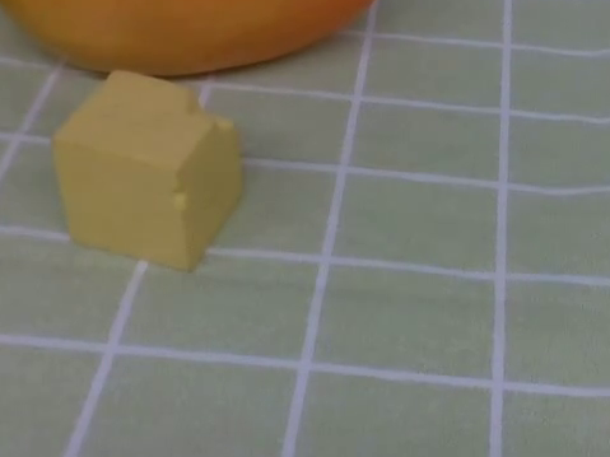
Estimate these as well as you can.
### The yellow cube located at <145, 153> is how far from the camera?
29.0 cm

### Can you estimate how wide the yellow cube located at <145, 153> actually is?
5.4 cm

